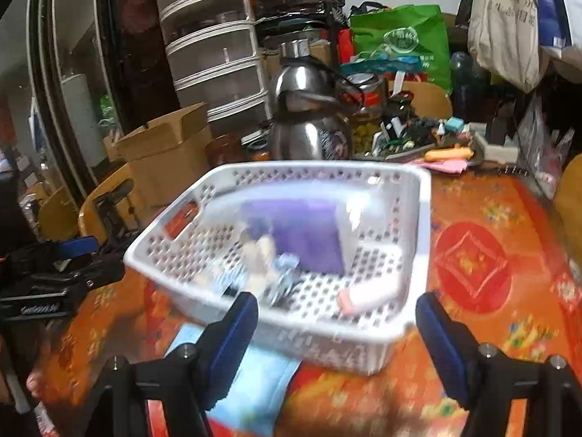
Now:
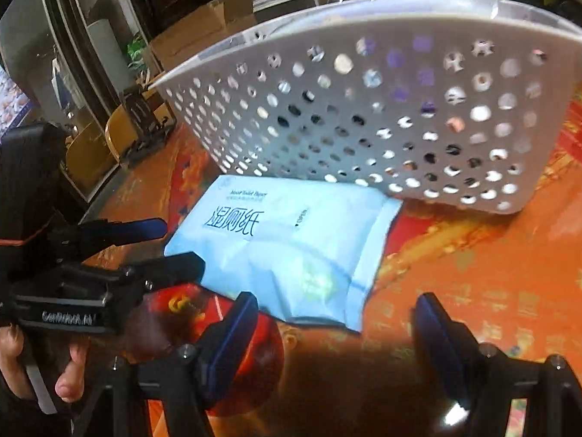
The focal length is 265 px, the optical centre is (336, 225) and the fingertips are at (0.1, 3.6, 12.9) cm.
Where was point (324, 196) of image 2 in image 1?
[252, 363]
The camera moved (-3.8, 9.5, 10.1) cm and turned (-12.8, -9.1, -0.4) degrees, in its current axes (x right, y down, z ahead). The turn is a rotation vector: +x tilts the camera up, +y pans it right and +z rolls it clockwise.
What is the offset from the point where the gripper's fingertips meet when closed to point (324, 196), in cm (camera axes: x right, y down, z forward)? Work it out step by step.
Same point in image 1: (252, 363)
Lens distortion: too large to triangulate
Depth by eye: about 15.7 cm
Right of the camera = (x - centre x) * depth / focal length = (324 - 336) * 15.7 / 265 = -0.7 cm
Down from the camera = (y - centre y) * depth / focal length = (196 - 225) * 15.7 / 265 = -1.7 cm
From the fingertips = (right, down, depth) - fingertips = (-0.7, -1.7, 15.7) - (0.1, 3.6, 12.9) = (-0.8, -5.3, 2.8) cm
Would the fingertips close on that exact spot? no
